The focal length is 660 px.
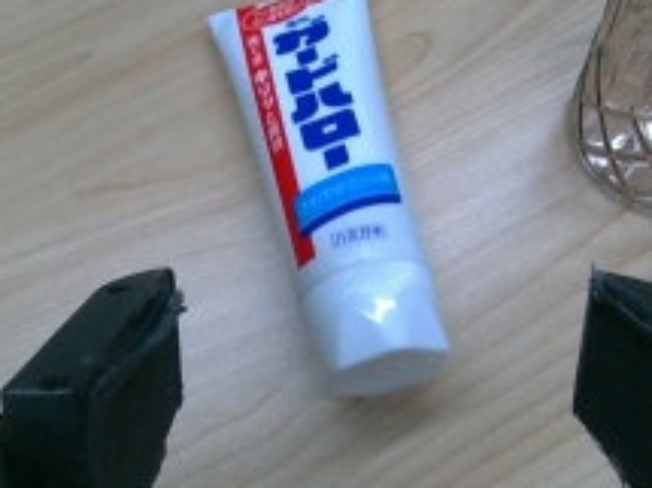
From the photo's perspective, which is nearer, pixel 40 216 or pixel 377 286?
pixel 377 286

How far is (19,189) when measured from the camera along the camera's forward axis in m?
0.236

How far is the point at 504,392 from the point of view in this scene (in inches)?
7.73

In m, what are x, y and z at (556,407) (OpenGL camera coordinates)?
(0.068, -0.049, -0.194)

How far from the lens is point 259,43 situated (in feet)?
0.751

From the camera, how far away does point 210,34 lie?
0.849 ft

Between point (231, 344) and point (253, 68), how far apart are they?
0.301 feet

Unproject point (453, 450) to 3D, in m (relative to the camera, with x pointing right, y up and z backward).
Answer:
(0.037, -0.061, -0.191)

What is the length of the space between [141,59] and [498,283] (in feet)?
0.519

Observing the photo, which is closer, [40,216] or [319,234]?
[319,234]

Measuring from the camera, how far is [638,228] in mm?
215

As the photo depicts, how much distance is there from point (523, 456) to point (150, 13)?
8.39 inches

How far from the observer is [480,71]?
0.244m

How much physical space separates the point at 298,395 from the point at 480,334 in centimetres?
5.9

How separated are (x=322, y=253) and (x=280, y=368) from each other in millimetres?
46

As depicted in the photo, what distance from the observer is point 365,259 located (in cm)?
17.5

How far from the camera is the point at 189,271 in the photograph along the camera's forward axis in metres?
0.219

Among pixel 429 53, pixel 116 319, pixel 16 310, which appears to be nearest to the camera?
pixel 116 319

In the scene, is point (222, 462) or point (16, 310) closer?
point (222, 462)

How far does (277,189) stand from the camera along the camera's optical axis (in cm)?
19.8

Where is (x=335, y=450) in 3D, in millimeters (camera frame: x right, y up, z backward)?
(3, -61, -193)

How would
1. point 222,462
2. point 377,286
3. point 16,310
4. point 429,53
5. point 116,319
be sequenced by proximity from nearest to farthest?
point 116,319 → point 377,286 → point 222,462 → point 16,310 → point 429,53

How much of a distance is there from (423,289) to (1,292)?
0.143 meters
